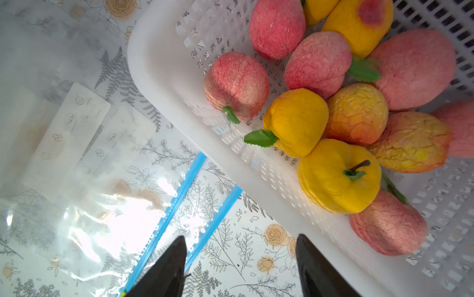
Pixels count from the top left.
1. How big is the sideways gap from the hand to the peaches seen at <298, 120>, and which way?
right by 52 mm
2. What's the planar correction from the current tool axis to the white basket seen at <179, 103>?
left by 45 mm, up by 62 mm
3. Which direction along the image's vertical axis must the gripper shift to point at the peaches seen at <298, 120>?
up
4. How far ahead of your fingertips is the peaches seen at <298, 120>, counting only the way the gripper faces?
about 84 mm
